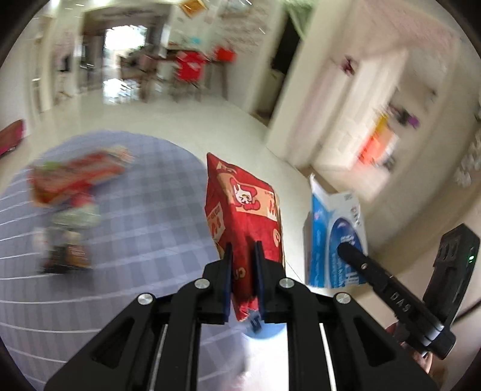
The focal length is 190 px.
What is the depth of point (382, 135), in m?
2.555
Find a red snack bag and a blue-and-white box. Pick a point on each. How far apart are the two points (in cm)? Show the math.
Red snack bag: pixel (245, 217), depth ≈ 11.8 cm
Blue-and-white box: pixel (334, 223), depth ≈ 18.6 cm
Offset in the image plane ≈ 10.1 cm
Depth offset = 18.6 - 11.8 = 6.8 cm
Total distance = √(offset in the image plane² + depth offset²) = √(10.1² + 6.8²) = 12.2 cm
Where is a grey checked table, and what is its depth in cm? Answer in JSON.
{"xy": [144, 217], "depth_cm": 23.0}
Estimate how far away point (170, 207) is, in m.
0.255
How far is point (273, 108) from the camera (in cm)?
295.3
